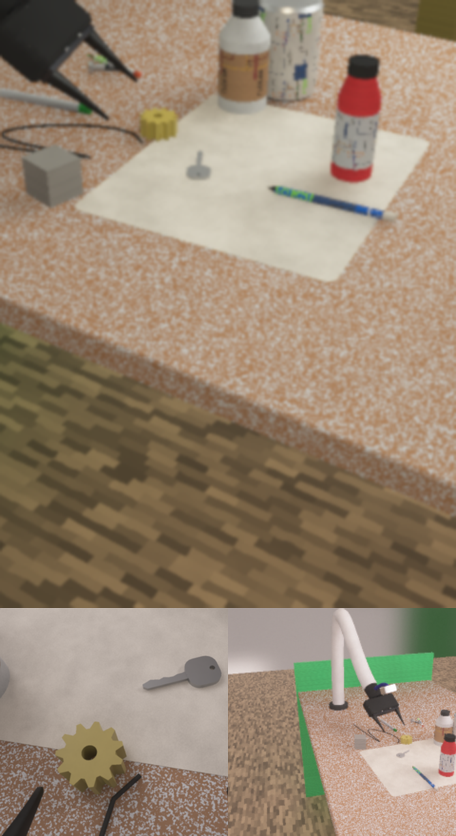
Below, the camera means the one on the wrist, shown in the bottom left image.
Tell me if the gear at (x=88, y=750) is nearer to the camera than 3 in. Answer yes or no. No
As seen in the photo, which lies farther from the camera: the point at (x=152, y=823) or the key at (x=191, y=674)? The key at (x=191, y=674)
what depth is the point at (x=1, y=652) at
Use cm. 23.6 cm
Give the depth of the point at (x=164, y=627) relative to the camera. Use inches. 8.8 in
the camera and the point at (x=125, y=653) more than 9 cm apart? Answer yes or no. Yes
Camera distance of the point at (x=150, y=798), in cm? 16.6 cm
